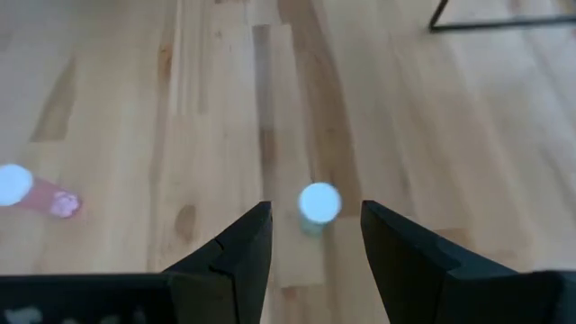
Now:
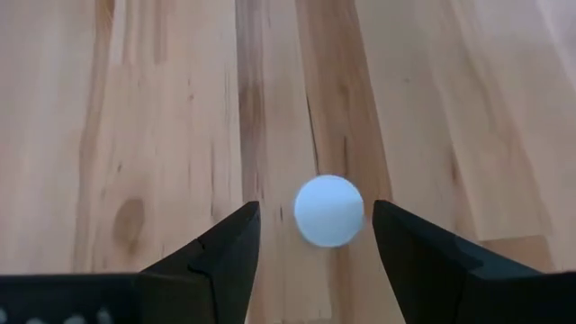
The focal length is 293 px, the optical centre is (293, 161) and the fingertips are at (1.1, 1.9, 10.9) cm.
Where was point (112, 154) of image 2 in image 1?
[172, 174]
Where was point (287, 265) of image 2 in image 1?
[292, 248]
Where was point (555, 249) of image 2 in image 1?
[475, 236]
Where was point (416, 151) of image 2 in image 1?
[379, 170]
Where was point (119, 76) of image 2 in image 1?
[175, 123]
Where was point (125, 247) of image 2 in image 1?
[183, 238]
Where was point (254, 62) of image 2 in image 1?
[268, 113]
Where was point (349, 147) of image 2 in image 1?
[334, 169]
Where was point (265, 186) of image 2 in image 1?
[277, 196]
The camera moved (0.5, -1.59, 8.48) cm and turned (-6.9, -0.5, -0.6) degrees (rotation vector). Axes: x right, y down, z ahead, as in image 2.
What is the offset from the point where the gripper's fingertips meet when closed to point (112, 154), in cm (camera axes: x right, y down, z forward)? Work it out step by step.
Same point in image 1: (172, 174)
Lens distortion: small
Without the rotation = (172, 174) rotated by (6.9, 0.5, 0.6) degrees = (175, 137)
Disparity in x = 175 − 112 = 63 px
Pixels from centre = 175 − 293 = -118 px
Depth = (focal length × move right − pixels from centre × move ahead) / disparity = (293 × 0.5 − (-118) × 8.48) / 63 = (146.5 − (-1000.64)) / 63 = 1147.14 / 63 = 18.2 cm
Right of the camera = (x − centre x) × depth / focal length = (112 − 293) × 18.2 / 293 = -11.2 cm
Down from the camera = (y − centre y) × depth / focal length = (154 − 161) × 18.2 / 293 = -0.4 cm
Offset = (right, down, depth) − fingertips = (-11.2, -0.4, 18.2) − (1.1, 1.9, 10.9) = (-12.3, -2.3, 7.3) cm
Between the fingers? no
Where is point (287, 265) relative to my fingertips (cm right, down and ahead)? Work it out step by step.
Same point in image 1: (292, 248)
Lens distortion: small
Without the rotation = (292, 248) rotated by (6.9, 0.5, 0.6) degrees = (294, 211)
Disparity in y = 211 − 265 = -54 px
Pixels from centre = 211 − 161 = 50 px
Depth = (focal length × move down − pixels from centre × move ahead) / disparity = (293 × (-1.59) − 50 × 8.48) / (-54) = (-465.87 − 424) / (-54) = -889.87 / (-54) = 16.5 cm
Right of the camera = (x − centre x) × depth / focal length = (287 − 293) × 16.5 / 293 = -0.3 cm
Down from the camera = (y − centre y) × depth / focal length = (265 − 161) × 16.5 / 293 = 5.9 cm
Offset = (right, down, depth) − fingertips = (-0.3, 5.9, 16.5) − (1.1, 1.9, 10.9) = (-1.4, 4.0, 5.6) cm
Between the fingers? no
